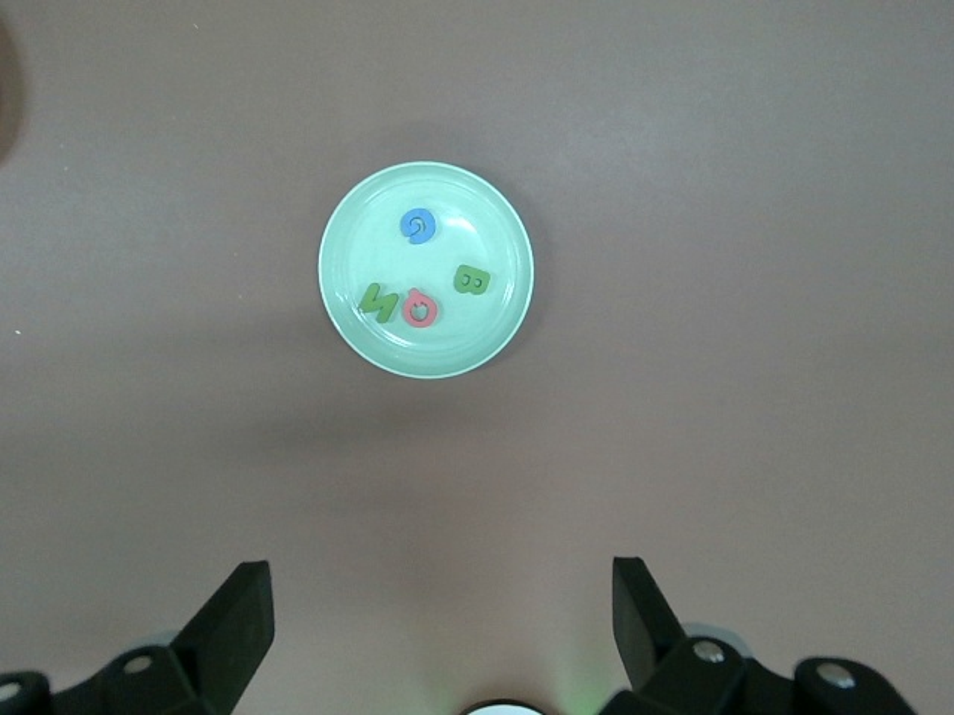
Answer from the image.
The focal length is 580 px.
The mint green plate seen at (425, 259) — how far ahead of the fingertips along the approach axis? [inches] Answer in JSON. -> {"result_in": 15.7}
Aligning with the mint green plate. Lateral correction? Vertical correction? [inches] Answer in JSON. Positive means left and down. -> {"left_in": 1.5, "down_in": -4.3}
